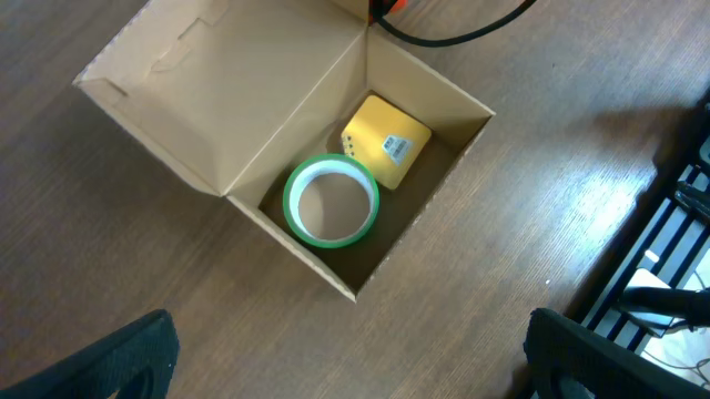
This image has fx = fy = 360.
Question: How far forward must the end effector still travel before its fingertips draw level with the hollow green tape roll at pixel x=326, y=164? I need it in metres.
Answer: 0.252

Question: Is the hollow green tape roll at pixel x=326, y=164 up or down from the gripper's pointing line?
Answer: down

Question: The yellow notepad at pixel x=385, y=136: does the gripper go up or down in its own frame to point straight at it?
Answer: down

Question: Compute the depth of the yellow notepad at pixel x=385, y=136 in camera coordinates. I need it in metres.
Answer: 0.381

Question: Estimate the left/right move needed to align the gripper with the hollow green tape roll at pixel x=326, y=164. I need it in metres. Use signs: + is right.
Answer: -0.028

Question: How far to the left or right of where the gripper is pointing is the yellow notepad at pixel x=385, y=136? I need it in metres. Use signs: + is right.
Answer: 0.031

